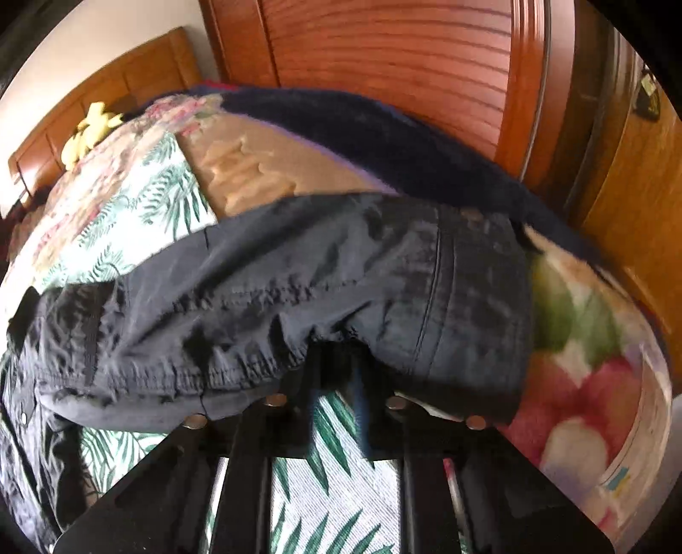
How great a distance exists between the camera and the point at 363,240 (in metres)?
0.136

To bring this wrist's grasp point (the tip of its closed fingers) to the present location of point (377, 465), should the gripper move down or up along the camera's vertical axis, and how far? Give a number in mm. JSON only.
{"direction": "down", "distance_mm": 39}

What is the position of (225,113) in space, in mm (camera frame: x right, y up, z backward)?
(-190, 299, -364)

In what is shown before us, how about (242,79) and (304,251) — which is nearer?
(304,251)

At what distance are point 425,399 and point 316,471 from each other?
0.056 m

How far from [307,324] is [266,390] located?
3.9 cm

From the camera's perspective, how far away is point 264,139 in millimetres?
258

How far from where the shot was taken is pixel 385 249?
0.131 meters

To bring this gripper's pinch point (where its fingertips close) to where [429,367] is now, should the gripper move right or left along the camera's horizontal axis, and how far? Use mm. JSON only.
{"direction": "right", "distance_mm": 40}

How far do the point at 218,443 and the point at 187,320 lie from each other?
0.100m

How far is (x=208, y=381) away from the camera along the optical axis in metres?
0.122

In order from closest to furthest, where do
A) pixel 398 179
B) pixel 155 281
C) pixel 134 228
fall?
1. pixel 155 281
2. pixel 398 179
3. pixel 134 228

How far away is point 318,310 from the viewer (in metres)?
0.125

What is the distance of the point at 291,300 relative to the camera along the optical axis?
133mm

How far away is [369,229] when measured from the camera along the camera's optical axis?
0.139 m

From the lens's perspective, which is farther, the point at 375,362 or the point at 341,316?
the point at 341,316

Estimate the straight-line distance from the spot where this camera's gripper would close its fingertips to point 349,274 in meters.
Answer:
0.042

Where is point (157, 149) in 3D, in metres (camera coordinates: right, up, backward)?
(-0.331, 0.252, -0.366)

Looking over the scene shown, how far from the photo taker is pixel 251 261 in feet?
0.487

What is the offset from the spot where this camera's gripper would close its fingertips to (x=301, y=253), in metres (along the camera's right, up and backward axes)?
(-0.019, 0.053, -0.014)

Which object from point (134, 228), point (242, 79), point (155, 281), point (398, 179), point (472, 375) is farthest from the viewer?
point (242, 79)

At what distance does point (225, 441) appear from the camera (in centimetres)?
6.1

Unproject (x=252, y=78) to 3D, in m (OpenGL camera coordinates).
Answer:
(-0.296, 0.751, -0.712)

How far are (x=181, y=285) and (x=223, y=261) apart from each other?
3.7 cm

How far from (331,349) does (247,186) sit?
16.9 centimetres

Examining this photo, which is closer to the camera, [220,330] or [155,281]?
[220,330]

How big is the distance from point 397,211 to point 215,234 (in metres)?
0.123
